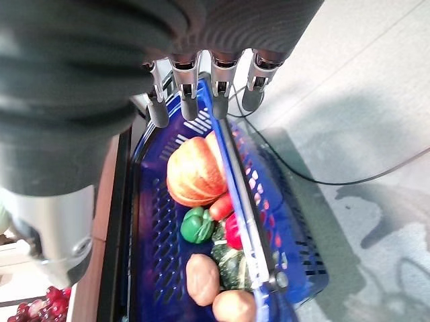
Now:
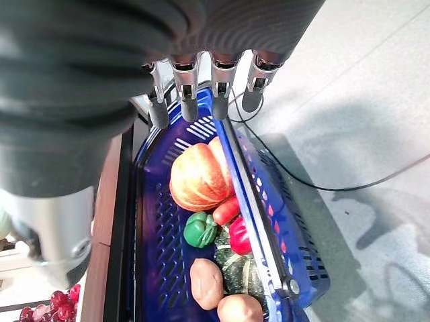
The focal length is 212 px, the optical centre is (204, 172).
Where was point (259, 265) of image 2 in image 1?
[248, 258]
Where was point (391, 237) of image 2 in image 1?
[393, 231]
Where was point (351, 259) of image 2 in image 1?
[351, 255]
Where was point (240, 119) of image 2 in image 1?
[240, 114]
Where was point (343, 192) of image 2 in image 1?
[344, 186]
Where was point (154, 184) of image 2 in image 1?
[151, 179]
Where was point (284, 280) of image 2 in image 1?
[272, 272]
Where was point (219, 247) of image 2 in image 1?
[216, 243]
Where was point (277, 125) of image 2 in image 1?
[278, 119]
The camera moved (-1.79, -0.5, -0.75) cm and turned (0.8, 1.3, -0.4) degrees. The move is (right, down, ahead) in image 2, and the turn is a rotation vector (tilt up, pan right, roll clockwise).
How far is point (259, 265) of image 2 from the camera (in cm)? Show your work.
Match in image 1: (248, 258)
Lens distortion: small
With the camera's turn undone = (248, 258) rotated by (-0.8, -1.3, 0.4) degrees = (243, 261)
Parallax in x = 243 - 259 = -16 px
Pixels from centre = 243 - 204 = 39 px
Depth = (focal length * move right - pixels from centre * move ahead) / parallax = (212 * (-1.79) - 39 * (-0.75)) / (-16) = (-379.48 - (-29.25)) / (-16) = -350.23 / (-16) = 21.9 cm
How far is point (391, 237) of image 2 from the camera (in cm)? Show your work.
Match in image 1: (393, 231)
Lens distortion: small
With the camera's turn undone = (393, 231) rotated by (-0.8, -1.3, 0.4) degrees = (385, 234)
Parallax in x = 385 - 391 = -6 px, too small to triangulate
Depth by eye: about 42.2 cm
